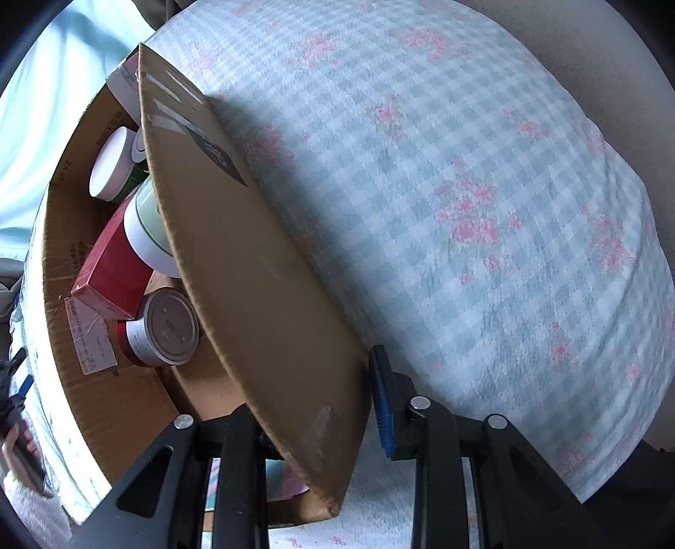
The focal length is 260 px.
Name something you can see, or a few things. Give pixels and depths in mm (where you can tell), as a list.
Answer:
- red tin (165, 329): 229 mm
- red carton (112, 270)

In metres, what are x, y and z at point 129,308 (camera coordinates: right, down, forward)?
(-0.210, 0.022, 0.199)

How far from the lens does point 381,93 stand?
0.236 m

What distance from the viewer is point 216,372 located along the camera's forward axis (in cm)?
26.4

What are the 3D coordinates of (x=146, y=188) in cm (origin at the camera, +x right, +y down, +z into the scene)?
(-17.8, -9.1, 18.0)

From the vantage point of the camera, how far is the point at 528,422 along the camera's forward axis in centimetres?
19.3

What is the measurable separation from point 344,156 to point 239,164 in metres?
0.112

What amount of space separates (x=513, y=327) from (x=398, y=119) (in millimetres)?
240

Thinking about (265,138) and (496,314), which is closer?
(496,314)

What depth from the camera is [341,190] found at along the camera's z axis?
0.806 ft

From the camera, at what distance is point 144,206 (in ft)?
0.583

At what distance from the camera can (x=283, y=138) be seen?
0.864ft

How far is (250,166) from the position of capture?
0.274 m

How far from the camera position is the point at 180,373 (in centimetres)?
28.0

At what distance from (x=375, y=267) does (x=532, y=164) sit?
21.3cm

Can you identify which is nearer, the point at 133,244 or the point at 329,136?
the point at 133,244

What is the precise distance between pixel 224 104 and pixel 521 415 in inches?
21.37
